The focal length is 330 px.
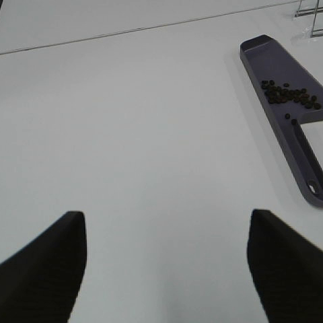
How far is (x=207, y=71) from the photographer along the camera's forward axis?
0.570m

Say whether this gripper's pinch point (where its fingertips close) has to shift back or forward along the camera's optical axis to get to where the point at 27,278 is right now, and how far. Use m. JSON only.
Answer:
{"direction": "back", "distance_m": 0.045}

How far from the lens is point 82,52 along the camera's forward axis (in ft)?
2.092

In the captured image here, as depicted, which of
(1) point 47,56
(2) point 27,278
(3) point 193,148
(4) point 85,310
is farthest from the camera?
(1) point 47,56

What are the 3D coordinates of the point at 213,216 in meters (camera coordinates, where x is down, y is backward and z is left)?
(0.066, -0.406, -0.062)

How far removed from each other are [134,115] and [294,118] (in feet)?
0.788

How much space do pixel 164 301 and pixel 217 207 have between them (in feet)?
0.409

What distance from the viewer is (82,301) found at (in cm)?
36.0

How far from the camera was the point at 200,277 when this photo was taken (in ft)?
1.190

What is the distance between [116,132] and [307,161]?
0.893ft

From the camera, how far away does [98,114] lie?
53.2 cm

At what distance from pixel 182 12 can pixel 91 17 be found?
193 mm

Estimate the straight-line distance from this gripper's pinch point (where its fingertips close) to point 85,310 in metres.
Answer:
0.277

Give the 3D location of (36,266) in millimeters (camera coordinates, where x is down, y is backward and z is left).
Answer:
(25, -83, 30)

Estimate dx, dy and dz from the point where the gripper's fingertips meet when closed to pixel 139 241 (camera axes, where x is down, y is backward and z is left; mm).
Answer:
(67, -273, 27)

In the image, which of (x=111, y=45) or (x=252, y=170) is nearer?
(x=252, y=170)

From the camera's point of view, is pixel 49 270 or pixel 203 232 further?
pixel 203 232

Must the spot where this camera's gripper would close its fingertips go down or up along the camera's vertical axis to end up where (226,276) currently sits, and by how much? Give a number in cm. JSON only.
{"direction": "down", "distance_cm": 9.6}

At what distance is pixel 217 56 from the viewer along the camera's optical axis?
59.2 centimetres

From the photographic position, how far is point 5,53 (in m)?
0.657

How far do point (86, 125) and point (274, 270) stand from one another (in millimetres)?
455

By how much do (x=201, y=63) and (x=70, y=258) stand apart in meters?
0.530

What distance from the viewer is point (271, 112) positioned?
1.569ft

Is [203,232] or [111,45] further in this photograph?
[111,45]

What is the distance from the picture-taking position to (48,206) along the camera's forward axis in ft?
1.430

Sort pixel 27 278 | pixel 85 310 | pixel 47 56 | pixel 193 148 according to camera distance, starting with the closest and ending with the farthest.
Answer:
pixel 27 278
pixel 85 310
pixel 193 148
pixel 47 56

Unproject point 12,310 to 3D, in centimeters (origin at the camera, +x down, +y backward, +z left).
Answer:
(2.9, -6.8, 2.9)
